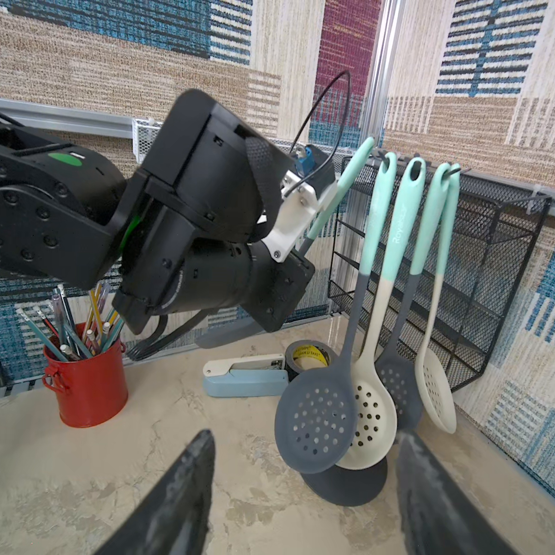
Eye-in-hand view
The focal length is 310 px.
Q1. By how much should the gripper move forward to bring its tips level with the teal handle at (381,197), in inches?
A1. 9 inches.

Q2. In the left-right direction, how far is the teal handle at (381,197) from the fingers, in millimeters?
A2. Right: 70 millimeters.

